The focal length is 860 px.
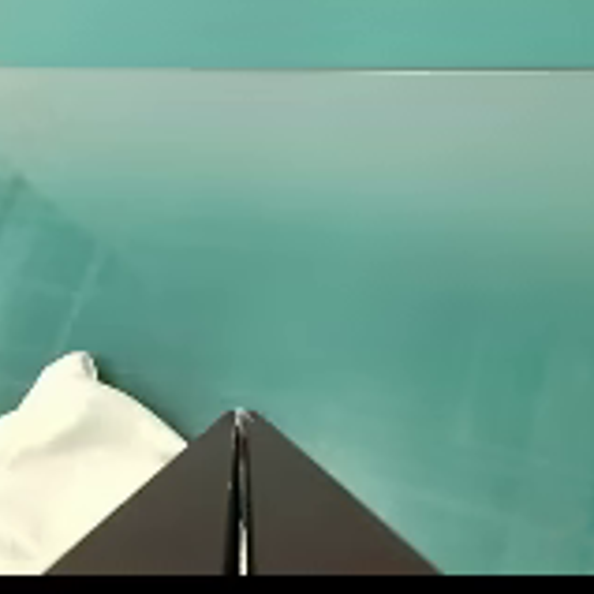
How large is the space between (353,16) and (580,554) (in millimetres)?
375

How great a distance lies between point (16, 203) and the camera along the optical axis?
0.704 metres

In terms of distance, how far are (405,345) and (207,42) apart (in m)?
0.295

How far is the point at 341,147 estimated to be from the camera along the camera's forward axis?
0.623 meters

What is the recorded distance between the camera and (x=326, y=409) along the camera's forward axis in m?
0.548

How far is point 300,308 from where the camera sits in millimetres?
581

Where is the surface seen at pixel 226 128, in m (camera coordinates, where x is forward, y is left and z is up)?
(0.664, 0.055, 0.131)

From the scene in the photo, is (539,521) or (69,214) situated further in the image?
(69,214)

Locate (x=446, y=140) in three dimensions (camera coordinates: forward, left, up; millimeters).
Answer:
(600, -100, 107)

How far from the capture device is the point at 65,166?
70.3cm

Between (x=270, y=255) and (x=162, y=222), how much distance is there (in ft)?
0.321

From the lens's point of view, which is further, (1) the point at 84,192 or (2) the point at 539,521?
(1) the point at 84,192

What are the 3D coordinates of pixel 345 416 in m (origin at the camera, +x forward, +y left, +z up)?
(0.542, -0.030, -0.075)

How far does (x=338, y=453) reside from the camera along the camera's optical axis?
534mm

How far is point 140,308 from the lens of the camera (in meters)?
0.621

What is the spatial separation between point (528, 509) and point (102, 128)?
17.49 inches

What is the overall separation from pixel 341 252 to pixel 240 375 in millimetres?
108

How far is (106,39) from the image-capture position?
0.701 metres

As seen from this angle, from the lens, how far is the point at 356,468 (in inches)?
20.73

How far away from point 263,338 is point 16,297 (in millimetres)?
217
